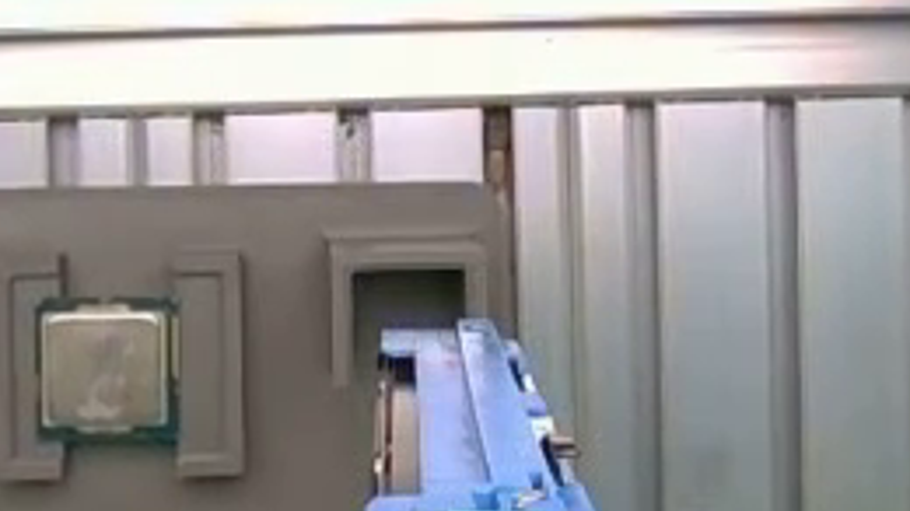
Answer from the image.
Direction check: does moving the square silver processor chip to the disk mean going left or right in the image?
right
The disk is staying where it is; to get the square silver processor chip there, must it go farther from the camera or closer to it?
closer
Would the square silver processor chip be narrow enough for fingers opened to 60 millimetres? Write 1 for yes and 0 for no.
1
